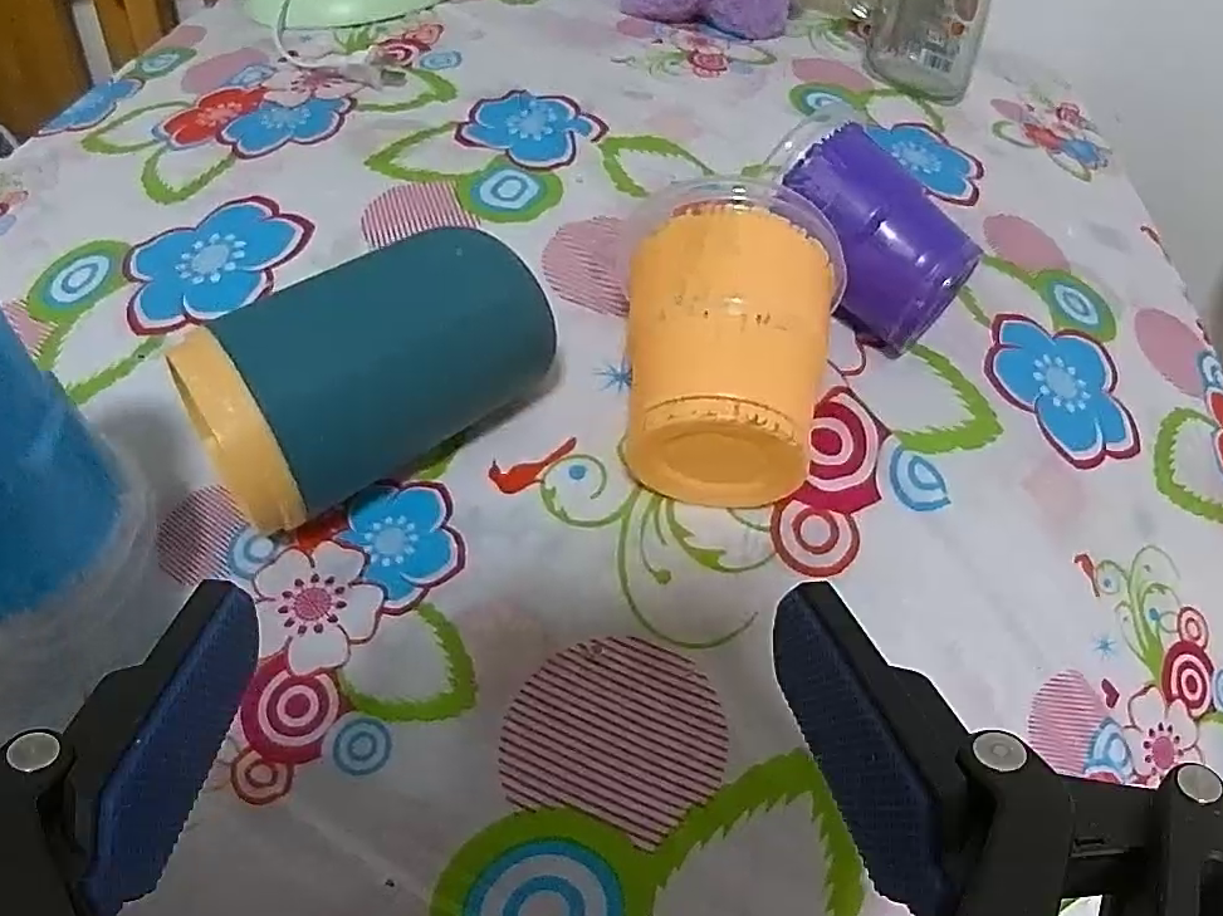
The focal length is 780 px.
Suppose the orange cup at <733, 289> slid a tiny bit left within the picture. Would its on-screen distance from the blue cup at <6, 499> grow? No
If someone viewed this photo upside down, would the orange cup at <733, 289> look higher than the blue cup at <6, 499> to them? No
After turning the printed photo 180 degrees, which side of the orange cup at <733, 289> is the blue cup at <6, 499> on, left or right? Right
